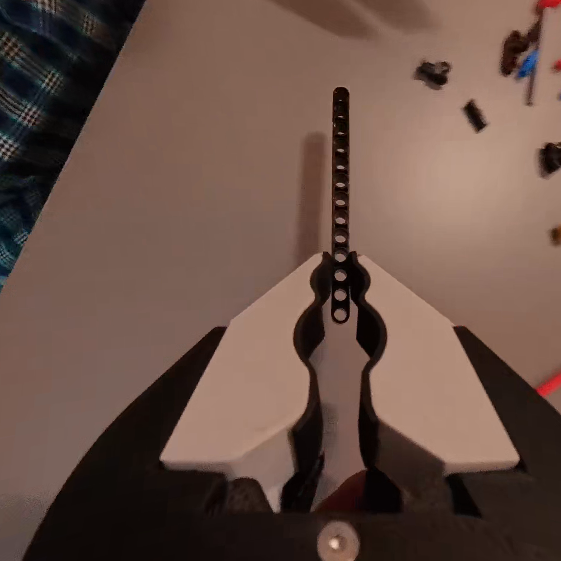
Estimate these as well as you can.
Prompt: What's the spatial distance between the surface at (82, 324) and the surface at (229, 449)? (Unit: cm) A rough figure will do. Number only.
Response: 14

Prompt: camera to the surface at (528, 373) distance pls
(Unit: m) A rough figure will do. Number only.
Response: 0.17

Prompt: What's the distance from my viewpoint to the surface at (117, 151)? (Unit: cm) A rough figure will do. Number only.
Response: 19

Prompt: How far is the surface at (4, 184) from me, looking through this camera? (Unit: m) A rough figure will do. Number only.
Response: 0.23

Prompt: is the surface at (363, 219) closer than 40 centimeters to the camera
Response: Yes

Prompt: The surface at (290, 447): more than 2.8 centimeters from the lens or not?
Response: Yes

